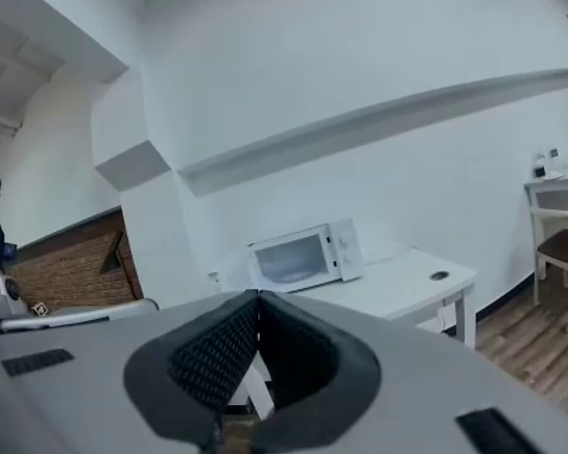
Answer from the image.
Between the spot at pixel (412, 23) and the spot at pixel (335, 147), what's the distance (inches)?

37.8

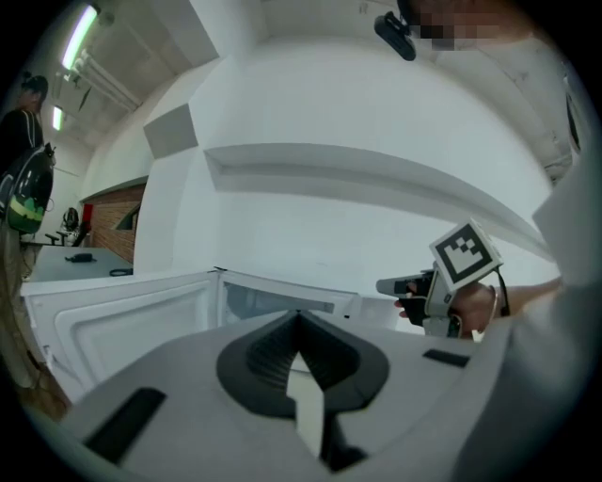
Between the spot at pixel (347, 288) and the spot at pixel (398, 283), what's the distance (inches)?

15.8

